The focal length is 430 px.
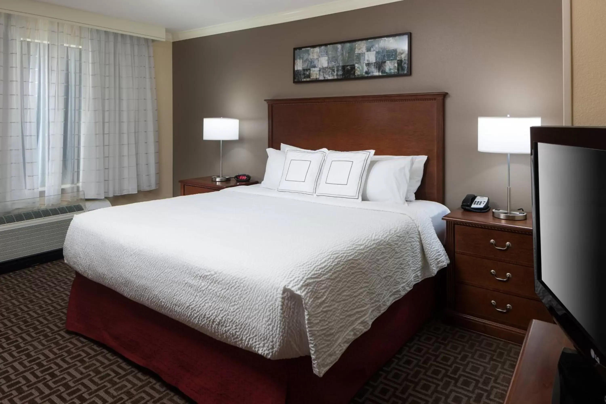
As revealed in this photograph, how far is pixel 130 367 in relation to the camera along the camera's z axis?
223cm

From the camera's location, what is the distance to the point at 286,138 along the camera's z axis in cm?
411

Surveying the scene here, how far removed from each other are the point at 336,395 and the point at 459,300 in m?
1.24

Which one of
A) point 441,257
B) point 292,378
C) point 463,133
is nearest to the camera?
point 292,378

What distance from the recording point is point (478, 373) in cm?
218

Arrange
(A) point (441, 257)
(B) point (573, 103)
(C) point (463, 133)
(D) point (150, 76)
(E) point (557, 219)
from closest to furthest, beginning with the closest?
(E) point (557, 219) < (B) point (573, 103) < (A) point (441, 257) < (C) point (463, 133) < (D) point (150, 76)

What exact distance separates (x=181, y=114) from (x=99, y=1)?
1552 millimetres

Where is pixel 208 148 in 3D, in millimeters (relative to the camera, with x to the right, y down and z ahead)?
(-1085, -609, 4875)

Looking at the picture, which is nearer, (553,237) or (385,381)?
(553,237)

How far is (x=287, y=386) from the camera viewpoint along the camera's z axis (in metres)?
1.59

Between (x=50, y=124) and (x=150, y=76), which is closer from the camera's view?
(x=50, y=124)

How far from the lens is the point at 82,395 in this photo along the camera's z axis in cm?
198

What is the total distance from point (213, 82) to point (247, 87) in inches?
20.9

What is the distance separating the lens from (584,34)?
1.16 m

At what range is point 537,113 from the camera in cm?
285

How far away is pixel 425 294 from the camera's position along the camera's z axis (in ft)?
8.70

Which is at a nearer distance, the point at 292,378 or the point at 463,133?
the point at 292,378

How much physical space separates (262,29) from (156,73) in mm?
1518

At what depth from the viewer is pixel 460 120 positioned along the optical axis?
3.16 meters

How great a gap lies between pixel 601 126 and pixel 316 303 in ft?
3.49

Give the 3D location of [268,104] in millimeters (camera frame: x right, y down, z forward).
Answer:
(-347, -968, 4238)

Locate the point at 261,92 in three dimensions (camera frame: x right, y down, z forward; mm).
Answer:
(-422, -1122, 4348)

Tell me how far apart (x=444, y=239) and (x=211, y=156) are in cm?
288
